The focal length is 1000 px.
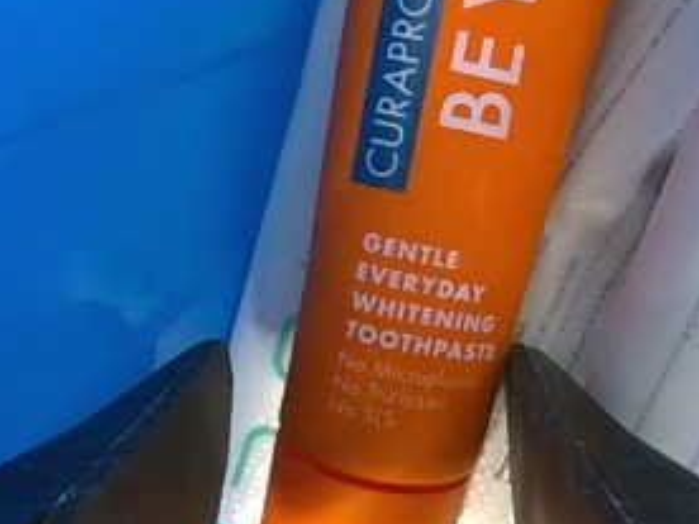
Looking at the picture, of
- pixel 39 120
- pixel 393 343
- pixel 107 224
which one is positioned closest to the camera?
pixel 39 120

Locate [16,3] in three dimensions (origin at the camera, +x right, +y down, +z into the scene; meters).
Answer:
(-0.027, -0.021, 0.082)

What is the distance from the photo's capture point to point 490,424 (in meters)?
0.151

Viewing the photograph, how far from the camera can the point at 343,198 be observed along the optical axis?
131 mm

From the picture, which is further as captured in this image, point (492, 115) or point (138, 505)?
point (492, 115)

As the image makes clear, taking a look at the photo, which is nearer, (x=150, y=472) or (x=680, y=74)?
(x=150, y=472)

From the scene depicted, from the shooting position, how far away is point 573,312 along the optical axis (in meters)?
0.147

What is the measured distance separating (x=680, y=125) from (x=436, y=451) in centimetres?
5.6

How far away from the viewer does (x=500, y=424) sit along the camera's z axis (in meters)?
0.152

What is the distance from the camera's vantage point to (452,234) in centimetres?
12.8

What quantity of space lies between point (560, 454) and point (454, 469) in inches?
1.74

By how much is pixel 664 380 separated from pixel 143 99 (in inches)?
2.97

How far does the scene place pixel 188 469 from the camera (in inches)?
4.79

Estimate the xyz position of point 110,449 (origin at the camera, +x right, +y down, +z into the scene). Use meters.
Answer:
(-0.024, 0.019, 0.101)

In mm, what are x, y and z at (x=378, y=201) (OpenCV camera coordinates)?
(4, -8, 128)

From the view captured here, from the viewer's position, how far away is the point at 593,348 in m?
0.142

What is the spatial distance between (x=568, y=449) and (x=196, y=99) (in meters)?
0.060

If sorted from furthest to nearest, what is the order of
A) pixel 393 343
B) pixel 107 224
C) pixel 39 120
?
pixel 393 343 > pixel 107 224 > pixel 39 120

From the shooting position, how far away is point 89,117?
100mm

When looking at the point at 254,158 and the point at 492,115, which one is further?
the point at 254,158

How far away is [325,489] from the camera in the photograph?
140 millimetres

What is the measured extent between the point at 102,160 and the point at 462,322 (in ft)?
0.172

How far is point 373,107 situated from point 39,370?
51 millimetres
